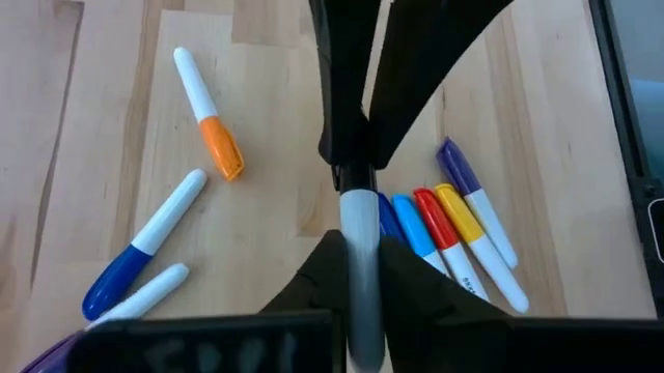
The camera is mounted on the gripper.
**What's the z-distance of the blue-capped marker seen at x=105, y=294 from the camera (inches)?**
It's 6.3 inches away.

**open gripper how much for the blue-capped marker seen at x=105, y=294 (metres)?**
Something like 0.013 metres.

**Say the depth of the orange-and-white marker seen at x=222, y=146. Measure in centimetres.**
Close to 18.5 centimetres.

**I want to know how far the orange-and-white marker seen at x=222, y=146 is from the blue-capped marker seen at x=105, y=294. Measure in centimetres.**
Roughly 9.2 centimetres in a straight line.

